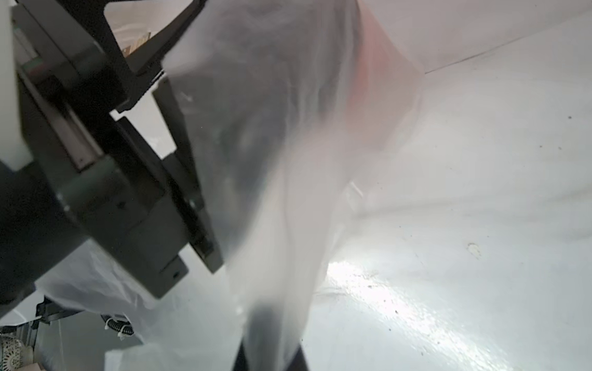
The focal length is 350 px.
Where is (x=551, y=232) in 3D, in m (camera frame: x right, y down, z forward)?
(0.167, 0.026, 0.253)

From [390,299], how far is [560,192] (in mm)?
145

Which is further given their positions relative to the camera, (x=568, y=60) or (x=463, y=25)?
(x=463, y=25)

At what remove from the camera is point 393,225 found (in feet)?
1.022

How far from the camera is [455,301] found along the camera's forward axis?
0.948ft

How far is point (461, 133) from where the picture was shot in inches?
10.89

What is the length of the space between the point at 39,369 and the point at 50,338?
0.176ft

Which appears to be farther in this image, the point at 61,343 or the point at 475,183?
the point at 61,343

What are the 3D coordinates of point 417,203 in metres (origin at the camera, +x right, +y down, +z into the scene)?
(0.097, 0.011, 0.299)

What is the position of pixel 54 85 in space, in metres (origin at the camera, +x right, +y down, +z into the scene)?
(-0.061, -0.023, 0.081)

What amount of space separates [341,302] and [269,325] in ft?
0.877

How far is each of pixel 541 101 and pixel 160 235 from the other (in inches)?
10.39

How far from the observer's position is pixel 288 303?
94 mm

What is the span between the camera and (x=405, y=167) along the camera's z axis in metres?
0.302

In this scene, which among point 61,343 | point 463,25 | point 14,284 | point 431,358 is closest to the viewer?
point 14,284

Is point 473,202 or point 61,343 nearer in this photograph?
point 473,202

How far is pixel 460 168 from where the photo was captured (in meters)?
0.279

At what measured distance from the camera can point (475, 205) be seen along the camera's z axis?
0.905 ft

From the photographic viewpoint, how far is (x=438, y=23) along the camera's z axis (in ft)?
0.916

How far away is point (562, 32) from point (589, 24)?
14 mm

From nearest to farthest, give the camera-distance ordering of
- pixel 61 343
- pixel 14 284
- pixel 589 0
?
pixel 14 284
pixel 589 0
pixel 61 343

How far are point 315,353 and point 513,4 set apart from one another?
1.058ft

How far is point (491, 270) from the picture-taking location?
0.274m
